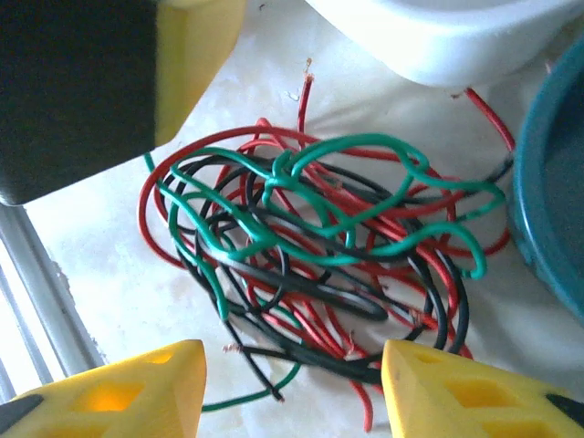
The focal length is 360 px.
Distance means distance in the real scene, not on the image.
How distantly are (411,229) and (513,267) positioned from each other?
0.161 feet

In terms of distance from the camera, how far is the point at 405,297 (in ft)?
0.512

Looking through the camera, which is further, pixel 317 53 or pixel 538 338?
pixel 317 53

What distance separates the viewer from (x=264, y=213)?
0.430ft

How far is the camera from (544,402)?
6.2cm

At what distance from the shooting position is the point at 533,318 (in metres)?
0.140

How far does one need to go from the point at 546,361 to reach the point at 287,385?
0.107m

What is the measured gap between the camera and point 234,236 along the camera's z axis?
0.599ft

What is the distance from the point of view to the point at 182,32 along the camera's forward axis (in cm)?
6.3

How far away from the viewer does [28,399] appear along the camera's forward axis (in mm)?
63

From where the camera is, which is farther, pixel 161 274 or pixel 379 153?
pixel 161 274

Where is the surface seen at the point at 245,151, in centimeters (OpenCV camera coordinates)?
(-2.4, -3.6, 18.4)

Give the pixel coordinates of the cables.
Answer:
(310, 237)

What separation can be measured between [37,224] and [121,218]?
2.65 inches

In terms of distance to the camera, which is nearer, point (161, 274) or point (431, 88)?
point (431, 88)

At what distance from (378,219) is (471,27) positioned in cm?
7.0

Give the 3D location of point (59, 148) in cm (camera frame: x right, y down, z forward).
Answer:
(-4.6, -1.5, 7.0)

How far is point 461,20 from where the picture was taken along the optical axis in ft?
0.320
